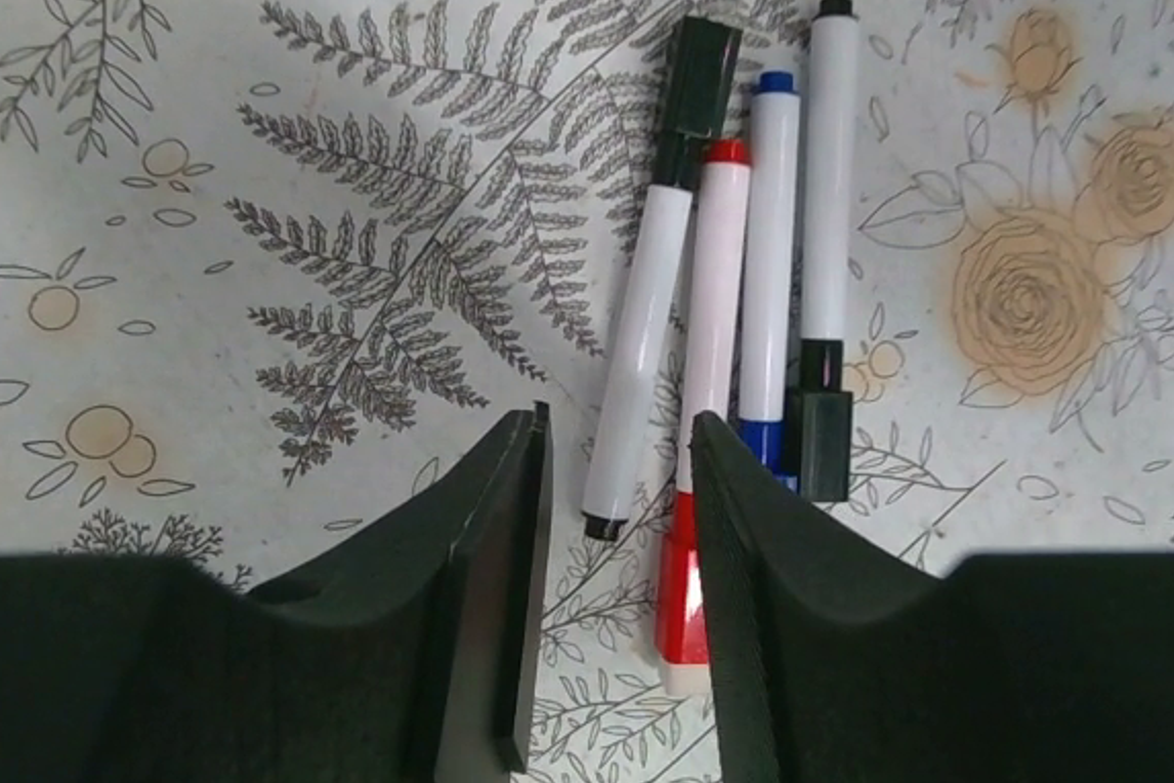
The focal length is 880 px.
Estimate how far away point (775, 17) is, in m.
0.19
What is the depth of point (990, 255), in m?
0.20
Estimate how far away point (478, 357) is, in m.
0.18
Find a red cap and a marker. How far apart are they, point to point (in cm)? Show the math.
Red cap: pixel (681, 638), depth ≈ 17.5 cm
Marker: pixel (705, 42), depth ≈ 17.1 cm
Gap in the image plane ≈ 11.7 cm
Depth gap = 17.5 - 17.1 = 0.4 cm
Total distance = √(gap in the image plane² + depth gap²) = √(11.7² + 0.4²) = 11.7 cm
